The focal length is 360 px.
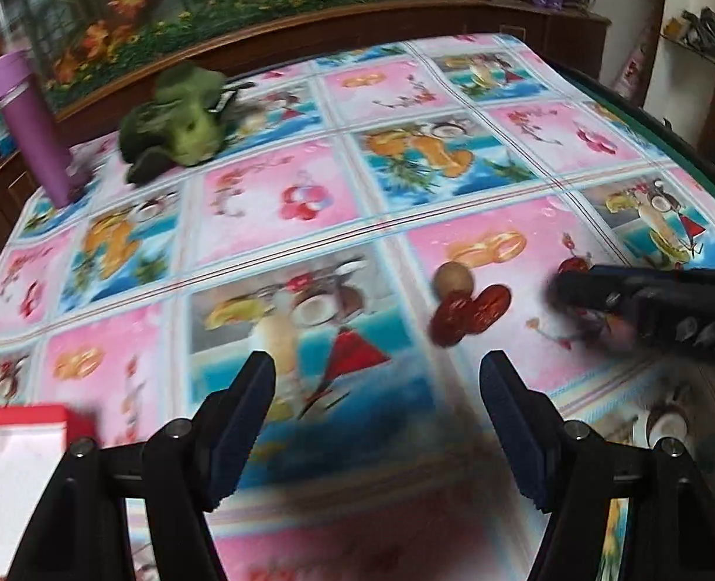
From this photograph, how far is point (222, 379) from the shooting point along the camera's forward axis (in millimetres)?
173

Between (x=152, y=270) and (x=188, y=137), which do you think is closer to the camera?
(x=152, y=270)

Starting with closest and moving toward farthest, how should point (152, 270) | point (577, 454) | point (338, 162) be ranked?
point (577, 454) → point (152, 270) → point (338, 162)

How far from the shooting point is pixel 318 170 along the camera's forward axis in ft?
0.893

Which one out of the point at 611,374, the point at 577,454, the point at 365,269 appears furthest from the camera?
the point at 365,269

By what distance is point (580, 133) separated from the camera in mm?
277

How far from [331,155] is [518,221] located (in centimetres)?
15.9

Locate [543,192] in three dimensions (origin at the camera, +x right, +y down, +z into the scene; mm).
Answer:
(134, -69, 228)

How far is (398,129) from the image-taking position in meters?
0.301

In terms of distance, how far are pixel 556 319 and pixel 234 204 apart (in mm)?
234

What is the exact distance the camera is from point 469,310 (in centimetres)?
16.3

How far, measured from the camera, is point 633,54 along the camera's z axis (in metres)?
0.779

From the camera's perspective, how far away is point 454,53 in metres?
0.388

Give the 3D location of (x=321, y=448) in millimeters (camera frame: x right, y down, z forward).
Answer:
(-16, 70, 147)

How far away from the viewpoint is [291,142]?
0.307 metres

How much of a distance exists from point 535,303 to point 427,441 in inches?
3.66

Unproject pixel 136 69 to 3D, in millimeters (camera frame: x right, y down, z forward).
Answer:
(-712, -672, 815)

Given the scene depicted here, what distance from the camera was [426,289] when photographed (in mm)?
191

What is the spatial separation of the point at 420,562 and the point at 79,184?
483 mm

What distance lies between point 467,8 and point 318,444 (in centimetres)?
135.7

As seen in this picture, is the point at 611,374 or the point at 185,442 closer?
the point at 185,442

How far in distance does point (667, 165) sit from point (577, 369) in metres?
0.268

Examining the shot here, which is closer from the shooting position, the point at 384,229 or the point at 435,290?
the point at 435,290
